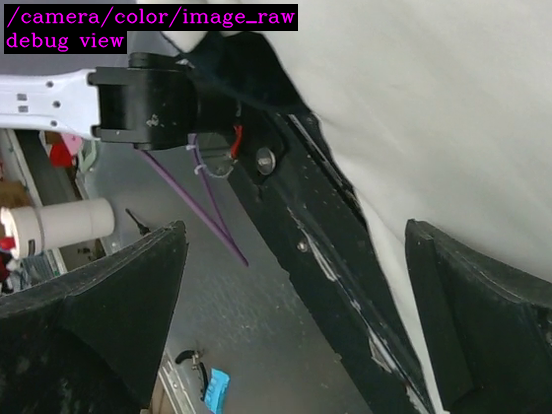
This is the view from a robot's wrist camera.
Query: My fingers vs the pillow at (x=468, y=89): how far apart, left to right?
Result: Probably 5.3 cm to the right.
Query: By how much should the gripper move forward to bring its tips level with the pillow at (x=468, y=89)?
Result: Around 1.4 cm forward.
